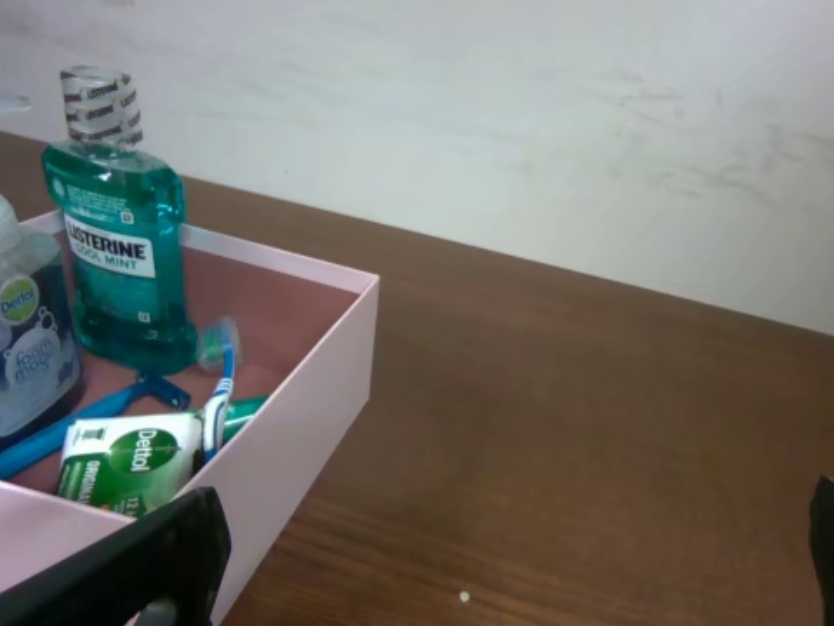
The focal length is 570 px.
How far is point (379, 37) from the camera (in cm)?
55.2
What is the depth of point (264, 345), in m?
0.366
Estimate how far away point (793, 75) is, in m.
0.505
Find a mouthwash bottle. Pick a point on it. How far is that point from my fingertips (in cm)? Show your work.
Where the fingertips would meet: pixel (495, 518), depth ≈ 9.5 cm
Mouthwash bottle: pixel (113, 188), depth ≈ 29.1 cm
Forward = object depth - fingertip depth = 29.1 - 9.5 = 19.6 cm
Right of the fingertips ≈ -20.0 cm
Down from the fingertips ≈ -9.9 cm
Straight-line distance = √(forward² + right² + down²) = √(19.6² + (-20.0)² + (-9.9)²) = 29.7 cm
